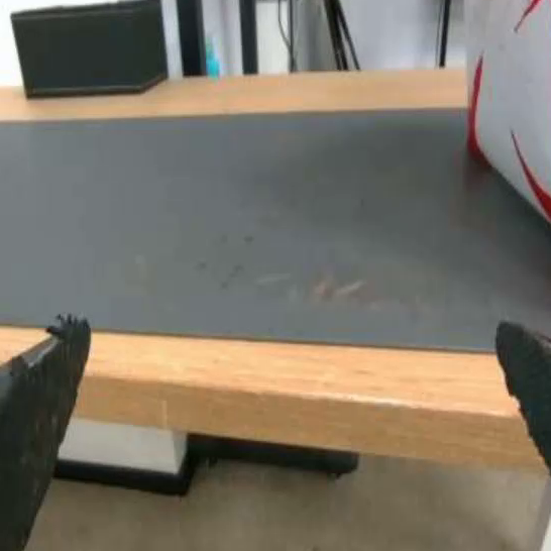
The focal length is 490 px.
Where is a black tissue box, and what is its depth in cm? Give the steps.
Pixel: (78, 49)
Edges: (18, 57), (163, 43)
Size in the image = sqrt((163 - 18)^2 + (57 - 43)^2) = 146 px
True size ≈ 22.3 cm
Depth = focal length * true size / size in the image = 490 * 22.3 / 146 = 74.8 cm
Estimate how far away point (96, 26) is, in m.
0.726
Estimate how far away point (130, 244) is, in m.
0.334
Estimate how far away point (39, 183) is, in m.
0.446
